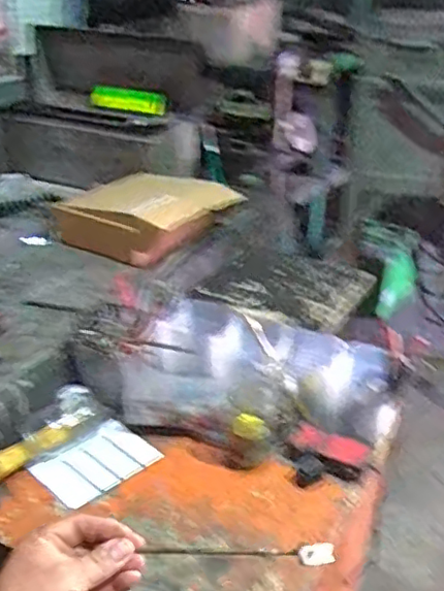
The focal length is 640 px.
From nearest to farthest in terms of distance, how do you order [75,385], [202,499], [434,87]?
[202,499] < [75,385] < [434,87]

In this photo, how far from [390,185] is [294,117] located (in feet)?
1.457

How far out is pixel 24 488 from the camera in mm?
771

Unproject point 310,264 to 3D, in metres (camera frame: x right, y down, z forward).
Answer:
(0.180, -0.060, 1.312)

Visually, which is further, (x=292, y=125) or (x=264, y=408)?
(x=292, y=125)

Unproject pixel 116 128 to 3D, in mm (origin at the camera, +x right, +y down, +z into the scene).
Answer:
(-253, -394, 1596)

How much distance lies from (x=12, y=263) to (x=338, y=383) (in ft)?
2.111

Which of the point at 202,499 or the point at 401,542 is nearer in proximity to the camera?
the point at 202,499

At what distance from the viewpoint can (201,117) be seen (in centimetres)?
160.1

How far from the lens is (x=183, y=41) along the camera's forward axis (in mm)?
1614

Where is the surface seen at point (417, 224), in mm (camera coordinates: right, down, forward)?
(580, -206, 1915)

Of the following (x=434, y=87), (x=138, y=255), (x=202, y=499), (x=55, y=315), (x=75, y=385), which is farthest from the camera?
(x=434, y=87)

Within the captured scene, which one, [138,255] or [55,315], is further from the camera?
[138,255]

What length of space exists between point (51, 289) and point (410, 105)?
80.6 cm

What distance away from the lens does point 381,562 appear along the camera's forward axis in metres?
1.230

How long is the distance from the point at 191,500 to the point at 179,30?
1186 mm

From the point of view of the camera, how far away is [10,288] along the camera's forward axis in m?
1.152

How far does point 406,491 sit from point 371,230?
774 mm

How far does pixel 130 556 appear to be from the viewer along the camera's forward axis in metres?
0.502

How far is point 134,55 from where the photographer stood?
163.4 cm

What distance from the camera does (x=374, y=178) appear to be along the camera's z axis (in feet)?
4.667

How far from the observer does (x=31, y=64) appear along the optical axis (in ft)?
5.321

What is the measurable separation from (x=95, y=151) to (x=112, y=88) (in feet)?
0.554
